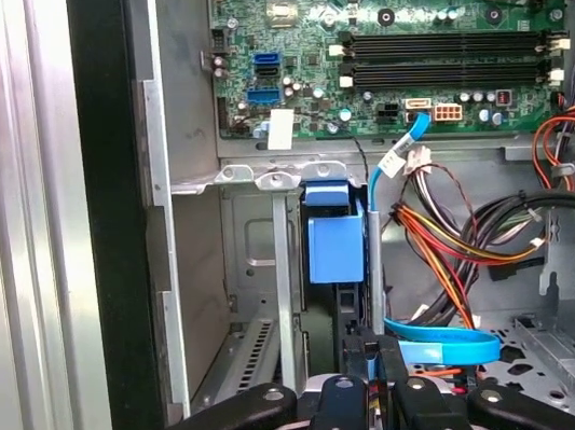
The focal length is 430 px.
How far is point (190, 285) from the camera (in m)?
0.24
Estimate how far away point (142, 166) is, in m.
0.15
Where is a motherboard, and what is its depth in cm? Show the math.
Pixel: (359, 28)
Edge pixels: (211, 32), (562, 29)
Apparent size = √((562 - 211)² + (32 - 29)²) = 351 px
Actual size ≈ 24.1 cm
Depth = focal length × actual size / apparent size = 430 × 24.1 / 351 = 29.5 cm
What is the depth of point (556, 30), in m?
0.29
